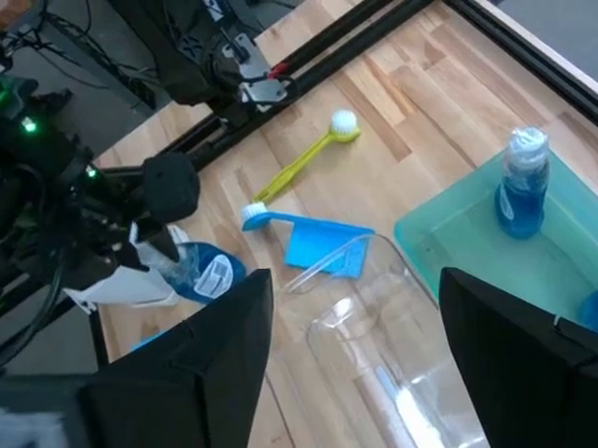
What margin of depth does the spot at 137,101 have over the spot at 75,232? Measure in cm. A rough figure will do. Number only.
135
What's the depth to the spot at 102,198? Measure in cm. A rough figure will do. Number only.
36
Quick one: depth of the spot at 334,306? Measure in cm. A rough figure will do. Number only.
51
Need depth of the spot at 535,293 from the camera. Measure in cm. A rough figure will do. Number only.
42
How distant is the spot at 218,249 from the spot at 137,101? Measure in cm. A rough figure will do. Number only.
138
